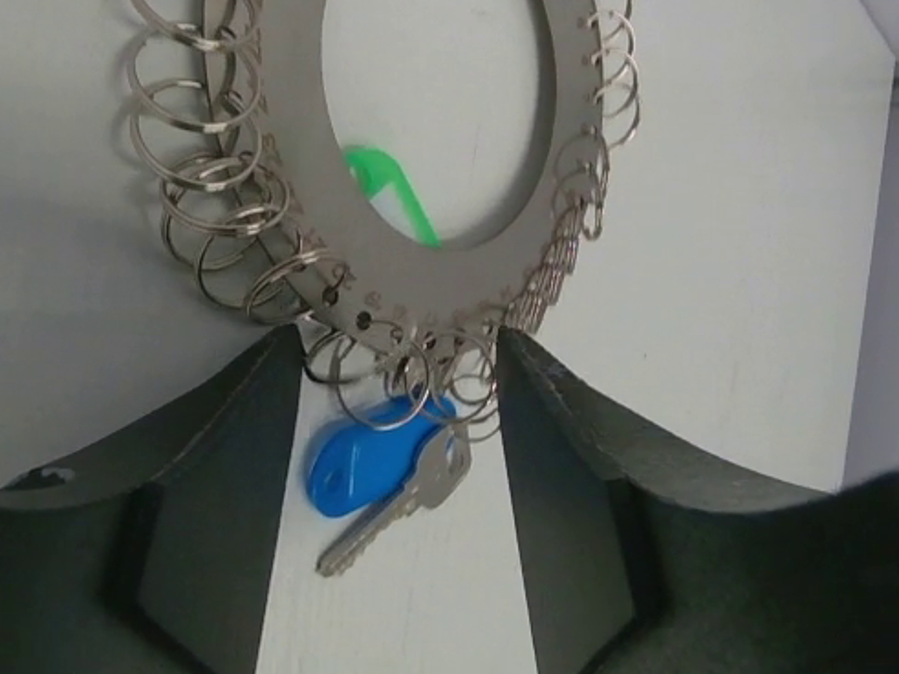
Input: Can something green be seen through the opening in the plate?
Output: Yes, part of a green object shows through the opening.
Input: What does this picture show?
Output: Two dark gripper fingers are around part of a grey metal plate with a large opening and many small rings along its edge, with a silvery key and a blue tag by its lower end, on a pale surface.
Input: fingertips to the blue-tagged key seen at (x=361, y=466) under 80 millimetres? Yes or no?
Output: Yes
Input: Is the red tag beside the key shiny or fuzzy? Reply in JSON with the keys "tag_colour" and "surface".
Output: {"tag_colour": "blue, not red", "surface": "shiny"}
